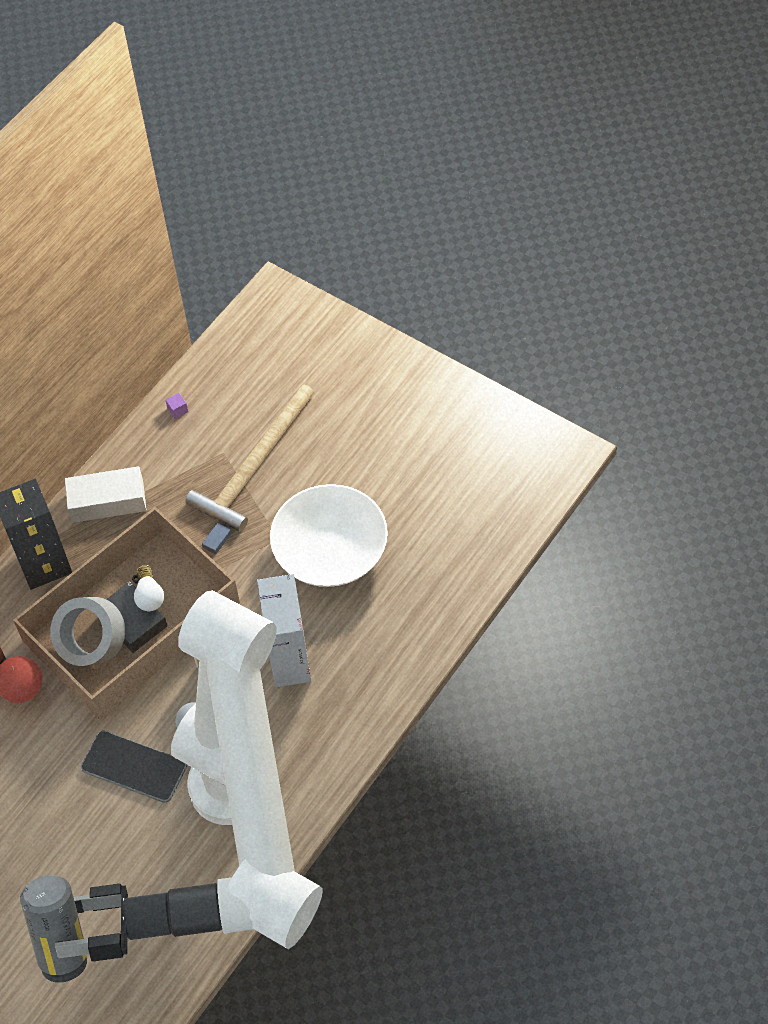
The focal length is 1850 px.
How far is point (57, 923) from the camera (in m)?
2.44
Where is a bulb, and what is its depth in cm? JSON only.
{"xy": [147, 590], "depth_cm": 297.7}
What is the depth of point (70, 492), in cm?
312.6
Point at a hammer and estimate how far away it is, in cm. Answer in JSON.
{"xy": [249, 467], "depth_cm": 316.3}
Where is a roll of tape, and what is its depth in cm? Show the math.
Location: (66, 632)
Endpoints: (50, 631), (124, 631)
Apparent size = 124 - 50 = 74 px
Actual size ≈ 11.9 cm
Depth = focal length × actual size / apparent size = 1850 × 11.9 / 74 = 297.5 cm
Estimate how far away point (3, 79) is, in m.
4.57
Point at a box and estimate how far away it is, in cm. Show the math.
Location: (105, 494)
Endpoints: (67, 500), (143, 488)
Apparent size = √((143 - 67)² + (500 - 488)²) = 77 px
Actual size ≈ 12.9 cm
Depth = focal length × actual size / apparent size = 1850 × 12.9 / 77 = 309.9 cm
